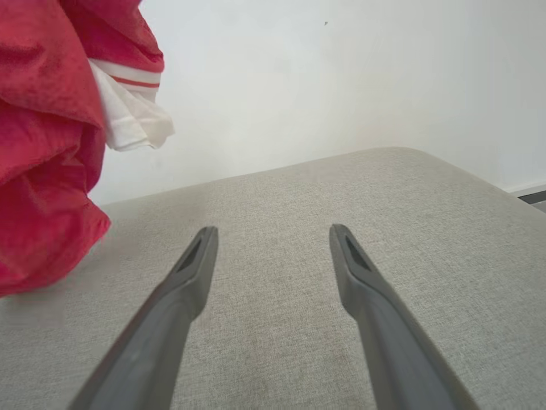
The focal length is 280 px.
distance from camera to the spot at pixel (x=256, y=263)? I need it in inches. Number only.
10.0
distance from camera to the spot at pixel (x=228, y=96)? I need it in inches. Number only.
21.2
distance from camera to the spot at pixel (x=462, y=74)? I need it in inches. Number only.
22.6
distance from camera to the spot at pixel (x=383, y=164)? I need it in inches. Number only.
16.3
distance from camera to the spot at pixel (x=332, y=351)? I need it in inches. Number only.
7.1
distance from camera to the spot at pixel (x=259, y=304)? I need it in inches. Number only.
8.5
